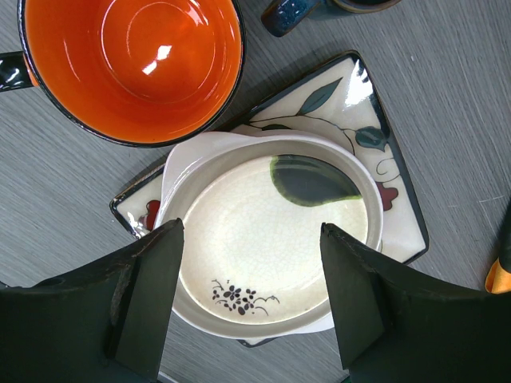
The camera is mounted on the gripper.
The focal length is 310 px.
the dark-blue cup z distance from camera (inches): 5.8
TCP lateral offset to the square flowered plate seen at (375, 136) (inches; use signs: + is left): -3.7
the orange mug forward distance from tips along the approach axis (inches): 4.2
claw tip to the large cream bowl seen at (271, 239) distance (inches): 4.1
the square flowered plate ahead of fingertips along the gripper's pointing direction (inches): 4.2
left/right shift for the orange mug (inches; use signs: + is left): +3.0
the dark-blue cup left-right offset relative to the gripper (inches; count left as positive): -0.8
